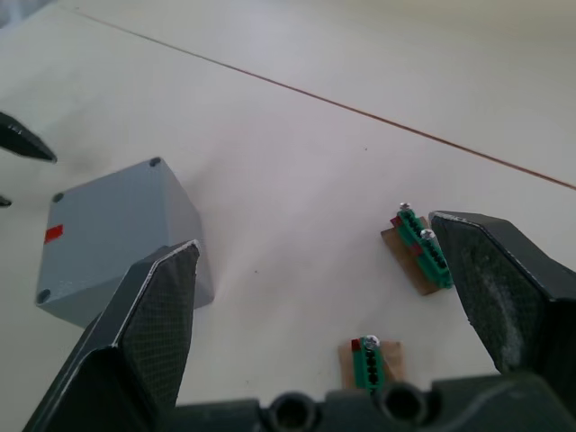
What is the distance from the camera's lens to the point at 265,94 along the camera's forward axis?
30.3 cm

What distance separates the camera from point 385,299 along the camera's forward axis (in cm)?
18.4

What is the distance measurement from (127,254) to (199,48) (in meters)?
0.29

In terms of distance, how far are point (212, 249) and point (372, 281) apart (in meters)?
0.10

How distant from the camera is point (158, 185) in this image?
0.18m

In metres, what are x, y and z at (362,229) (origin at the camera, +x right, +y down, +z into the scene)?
(0.044, 0.008, 0.211)

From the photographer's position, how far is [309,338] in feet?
0.58

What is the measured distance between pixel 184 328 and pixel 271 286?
0.373ft

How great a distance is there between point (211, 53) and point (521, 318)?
0.37 metres

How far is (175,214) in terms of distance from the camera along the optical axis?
0.590 feet

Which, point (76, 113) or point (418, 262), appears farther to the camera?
point (76, 113)

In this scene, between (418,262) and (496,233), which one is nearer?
(496,233)

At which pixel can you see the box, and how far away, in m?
(109,238), 0.162 m

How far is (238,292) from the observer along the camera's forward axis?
0.651ft

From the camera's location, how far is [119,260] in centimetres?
15.4

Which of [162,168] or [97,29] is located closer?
[162,168]

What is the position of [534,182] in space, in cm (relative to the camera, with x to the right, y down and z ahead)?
(15.1, -2.2, 21.4)

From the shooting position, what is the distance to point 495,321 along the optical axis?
7.4 cm
